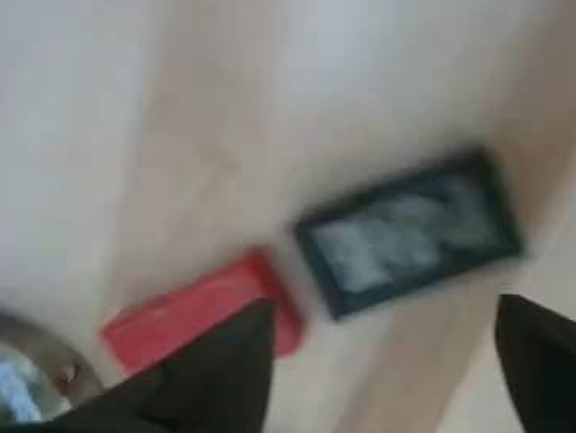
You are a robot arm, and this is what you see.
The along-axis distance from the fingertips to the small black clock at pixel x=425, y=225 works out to 4.7 cm.
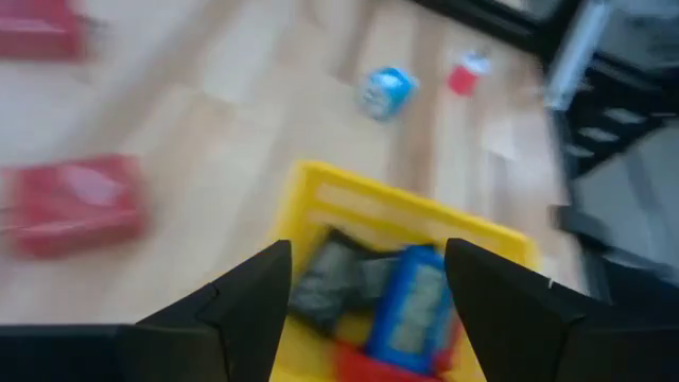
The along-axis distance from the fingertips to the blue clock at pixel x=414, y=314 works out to 5.6 cm.
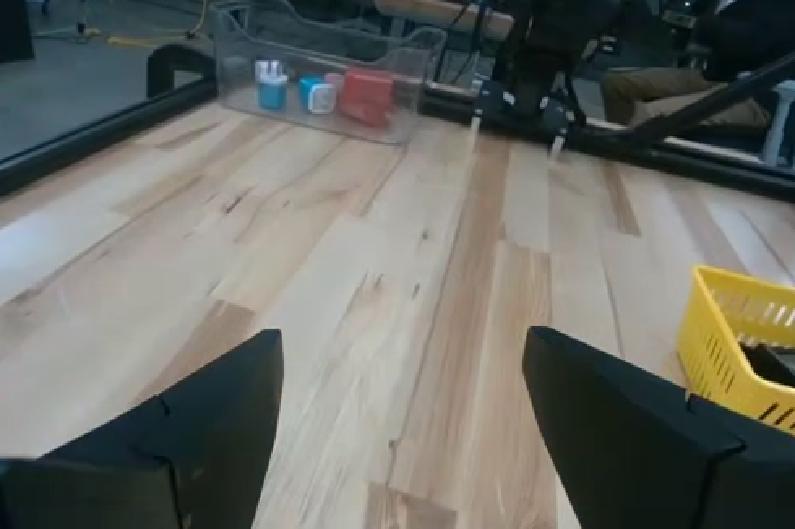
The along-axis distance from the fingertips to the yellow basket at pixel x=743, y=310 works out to 20.8 cm.
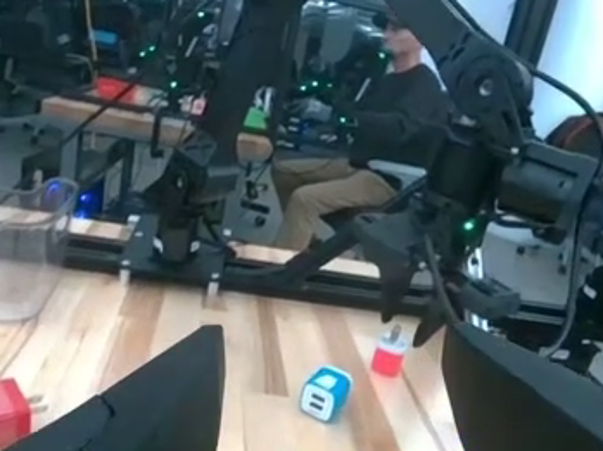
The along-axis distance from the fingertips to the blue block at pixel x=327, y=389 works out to 32.0 cm.
